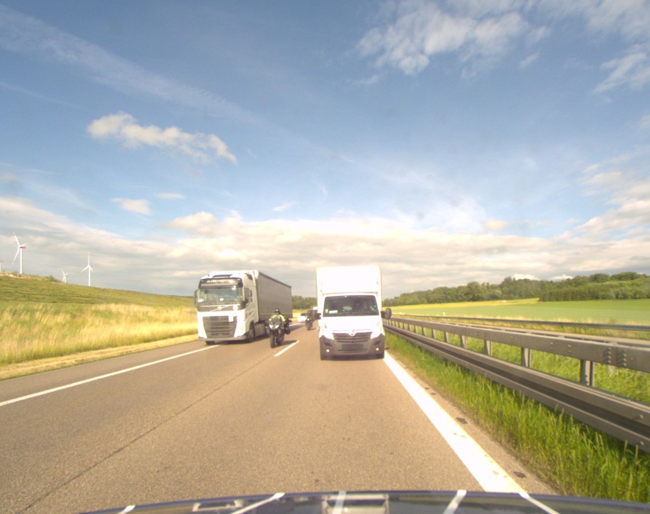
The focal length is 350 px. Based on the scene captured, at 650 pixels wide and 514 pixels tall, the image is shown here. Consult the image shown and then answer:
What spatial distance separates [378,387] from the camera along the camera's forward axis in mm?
7104

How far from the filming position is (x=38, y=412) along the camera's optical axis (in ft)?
20.9

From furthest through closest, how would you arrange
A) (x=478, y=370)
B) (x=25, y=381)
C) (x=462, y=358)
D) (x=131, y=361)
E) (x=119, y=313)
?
(x=119, y=313) > (x=131, y=361) > (x=25, y=381) > (x=462, y=358) > (x=478, y=370)

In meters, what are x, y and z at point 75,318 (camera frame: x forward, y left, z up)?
(31.72, 21.76, -5.53)

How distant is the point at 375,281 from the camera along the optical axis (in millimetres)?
12892

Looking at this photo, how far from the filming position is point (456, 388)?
5.88 metres

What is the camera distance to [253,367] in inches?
412

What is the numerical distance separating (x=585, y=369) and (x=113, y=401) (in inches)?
313

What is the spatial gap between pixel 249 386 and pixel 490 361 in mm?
5163

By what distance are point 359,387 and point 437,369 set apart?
187cm

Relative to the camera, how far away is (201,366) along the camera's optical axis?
36.0 ft

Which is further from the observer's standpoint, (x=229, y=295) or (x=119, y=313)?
(x=119, y=313)

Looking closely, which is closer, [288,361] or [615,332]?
[288,361]

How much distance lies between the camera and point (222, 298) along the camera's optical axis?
19.6 meters

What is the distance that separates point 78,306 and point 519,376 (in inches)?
2229

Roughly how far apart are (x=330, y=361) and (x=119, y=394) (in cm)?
594

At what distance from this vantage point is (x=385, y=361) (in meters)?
10.7

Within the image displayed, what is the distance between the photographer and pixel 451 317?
51.4 meters

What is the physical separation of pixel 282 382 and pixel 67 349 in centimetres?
1334

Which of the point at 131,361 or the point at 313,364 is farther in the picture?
the point at 131,361

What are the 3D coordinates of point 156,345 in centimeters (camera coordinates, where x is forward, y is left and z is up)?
(2018, 959, -510)

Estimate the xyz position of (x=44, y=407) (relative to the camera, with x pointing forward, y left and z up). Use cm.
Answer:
(671, 537, -289)

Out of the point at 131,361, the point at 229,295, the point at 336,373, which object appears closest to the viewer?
the point at 336,373
